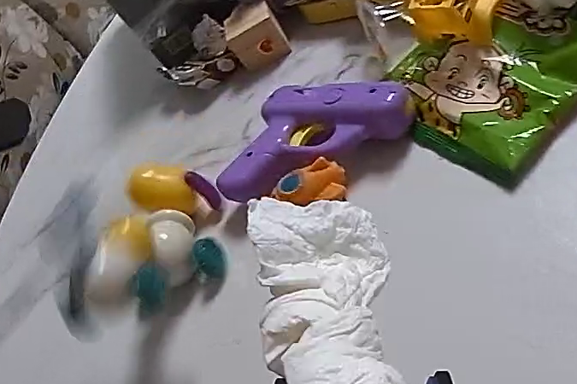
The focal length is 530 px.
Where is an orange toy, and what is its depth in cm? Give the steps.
Pixel: (320, 180)
Edges: (276, 186), (345, 176)
Apparent size = √((345 - 276)² + (186 - 176)²) = 70 px
Actual size ≈ 3.5 cm
Distance = focal length × actual size / apparent size = 530 × 3.5 / 70 = 26.5 cm
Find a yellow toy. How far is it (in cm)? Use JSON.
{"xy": [458, 7], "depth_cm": 24.8}
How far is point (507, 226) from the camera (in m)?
0.22
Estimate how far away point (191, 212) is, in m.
0.29
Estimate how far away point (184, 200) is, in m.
0.29
